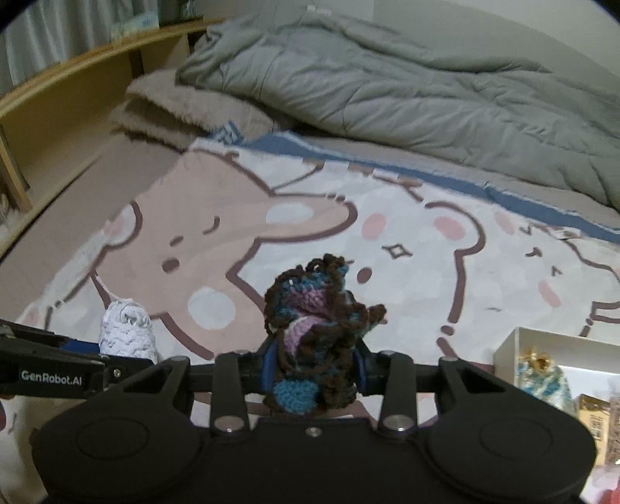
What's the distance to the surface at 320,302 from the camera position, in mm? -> 122 mm
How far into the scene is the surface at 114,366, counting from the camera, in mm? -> 126 mm
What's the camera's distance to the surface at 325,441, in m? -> 0.051 m
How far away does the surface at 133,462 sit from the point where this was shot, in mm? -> 36 mm
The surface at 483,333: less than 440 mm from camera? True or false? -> true
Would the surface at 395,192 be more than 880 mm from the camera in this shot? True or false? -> false
